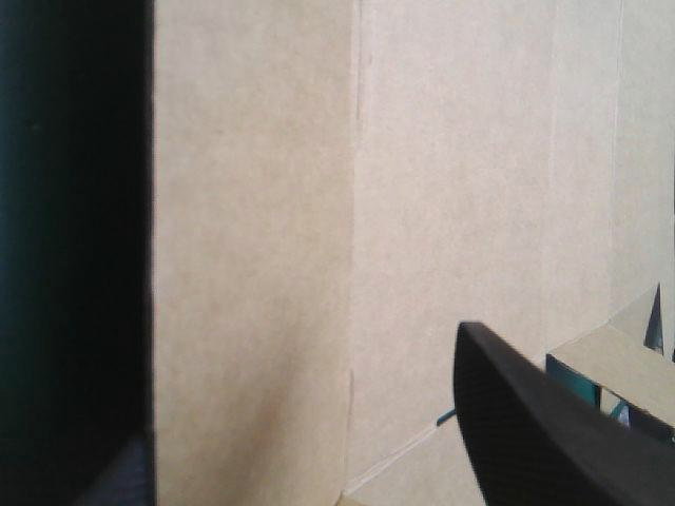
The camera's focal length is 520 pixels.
The depth gap between the spot at (52, 67) and the farther spot at (439, 456) is 5 inches.
The z-distance from the camera to the spot at (371, 445) is 8 inches.
Looking through the camera, the spot at (392, 94) is about 7 inches away.
The estimated depth of the spot at (499, 330) from the camera is 10 inches.
Ranking the spot at (605, 480) and the spot at (346, 405) by depth, the farther comes out as the spot at (346, 405).
The segment joining the spot at (346, 405) and the spot at (605, 480) has a length of 5 inches.
